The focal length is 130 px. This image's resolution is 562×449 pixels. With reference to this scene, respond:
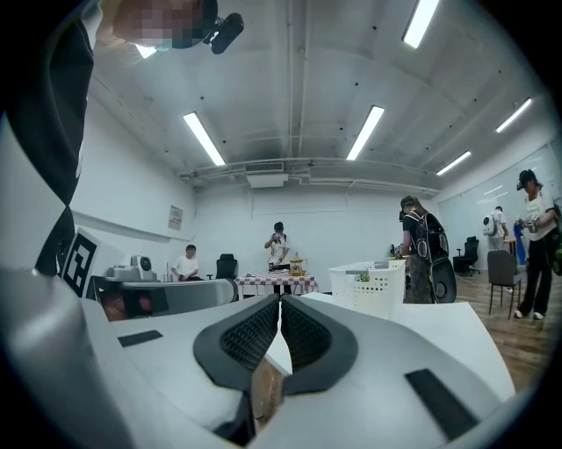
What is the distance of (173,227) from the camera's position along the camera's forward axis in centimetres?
261.3

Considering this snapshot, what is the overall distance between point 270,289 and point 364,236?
2764 mm

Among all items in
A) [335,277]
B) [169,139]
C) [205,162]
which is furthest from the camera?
[205,162]

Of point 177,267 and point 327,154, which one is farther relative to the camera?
point 327,154

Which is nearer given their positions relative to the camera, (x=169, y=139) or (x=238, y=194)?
(x=169, y=139)

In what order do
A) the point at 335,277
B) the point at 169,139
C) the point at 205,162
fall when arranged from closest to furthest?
the point at 335,277 → the point at 169,139 → the point at 205,162

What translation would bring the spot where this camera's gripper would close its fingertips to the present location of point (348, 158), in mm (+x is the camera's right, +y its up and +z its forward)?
(1283, 1358, 2094)

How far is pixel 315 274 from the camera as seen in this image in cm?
303.2

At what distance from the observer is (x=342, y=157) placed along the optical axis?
10.722 ft

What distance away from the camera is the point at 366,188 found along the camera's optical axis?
3.450 m

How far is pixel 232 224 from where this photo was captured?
3.326 metres

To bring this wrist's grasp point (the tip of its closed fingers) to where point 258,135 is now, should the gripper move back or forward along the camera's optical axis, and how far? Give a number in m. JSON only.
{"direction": "forward", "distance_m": 2.283}

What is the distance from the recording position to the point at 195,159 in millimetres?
2624

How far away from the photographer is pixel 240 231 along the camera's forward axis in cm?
329.1

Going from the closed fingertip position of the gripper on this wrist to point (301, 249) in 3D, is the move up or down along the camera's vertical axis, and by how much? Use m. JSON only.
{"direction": "down", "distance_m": 0.495}

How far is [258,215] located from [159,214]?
228.6cm

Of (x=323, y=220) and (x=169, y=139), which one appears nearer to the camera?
(x=169, y=139)

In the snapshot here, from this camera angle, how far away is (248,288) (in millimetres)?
2866

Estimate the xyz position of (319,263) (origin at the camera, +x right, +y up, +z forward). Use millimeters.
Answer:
(925, -887, 3080)

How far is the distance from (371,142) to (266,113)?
2638 millimetres

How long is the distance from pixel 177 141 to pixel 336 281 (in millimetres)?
3415

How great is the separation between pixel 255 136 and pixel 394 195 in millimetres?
4321

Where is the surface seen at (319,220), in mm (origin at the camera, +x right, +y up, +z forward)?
(972, 161, 3292)

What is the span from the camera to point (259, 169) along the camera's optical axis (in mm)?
2704

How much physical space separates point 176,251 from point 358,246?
4545 mm

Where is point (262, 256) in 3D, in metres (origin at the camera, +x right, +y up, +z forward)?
(-0.453, -0.719, 3.152)

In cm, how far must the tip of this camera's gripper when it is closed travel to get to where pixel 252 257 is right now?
319.6
